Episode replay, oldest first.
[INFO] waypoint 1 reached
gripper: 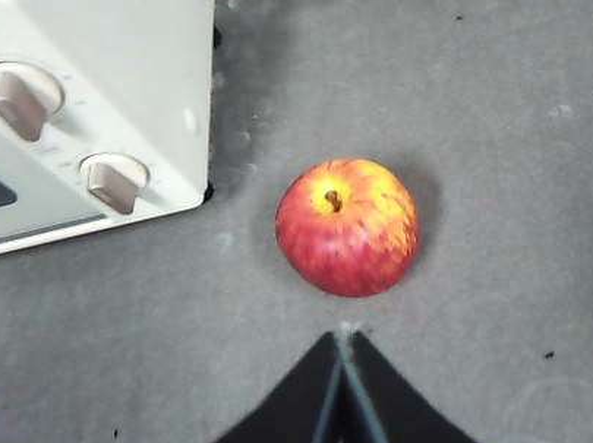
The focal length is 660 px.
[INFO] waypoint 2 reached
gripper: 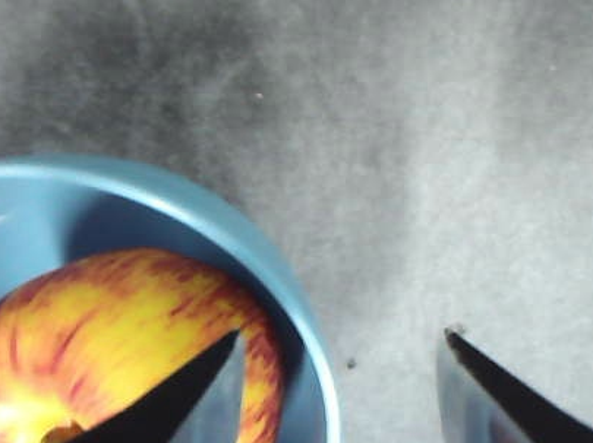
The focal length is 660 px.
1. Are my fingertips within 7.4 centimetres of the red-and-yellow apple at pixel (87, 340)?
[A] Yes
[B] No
[A]
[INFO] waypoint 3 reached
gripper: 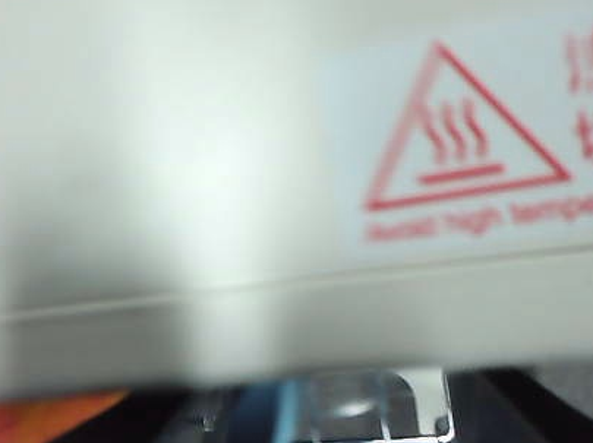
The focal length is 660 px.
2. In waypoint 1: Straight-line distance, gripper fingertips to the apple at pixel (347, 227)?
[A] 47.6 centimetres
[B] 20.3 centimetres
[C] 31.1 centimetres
[B]
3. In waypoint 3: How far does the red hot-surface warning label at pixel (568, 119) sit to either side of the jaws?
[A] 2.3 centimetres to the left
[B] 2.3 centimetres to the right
[B]
